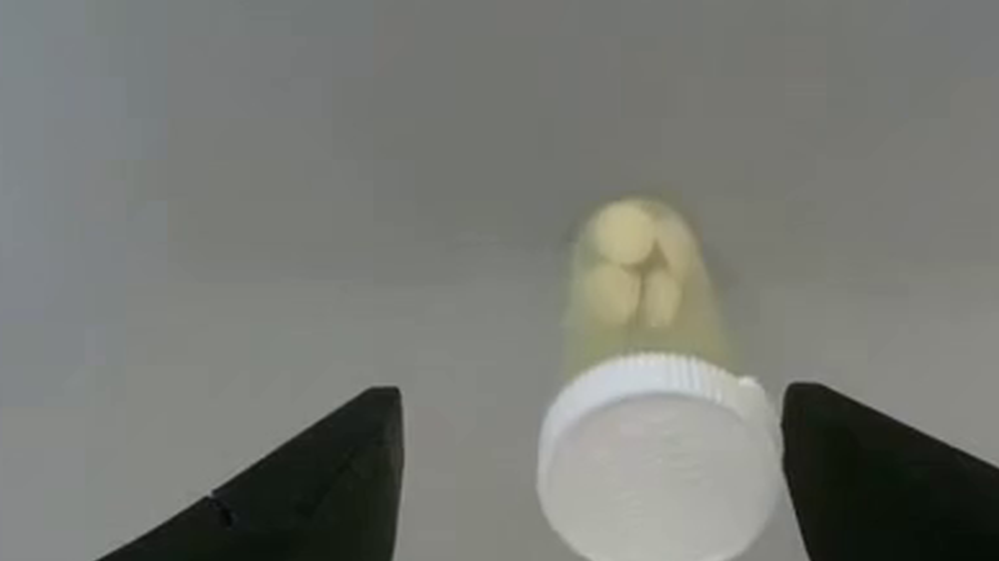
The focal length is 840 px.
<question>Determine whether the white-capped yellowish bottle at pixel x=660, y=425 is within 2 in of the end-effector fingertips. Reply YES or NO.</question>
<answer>YES</answer>
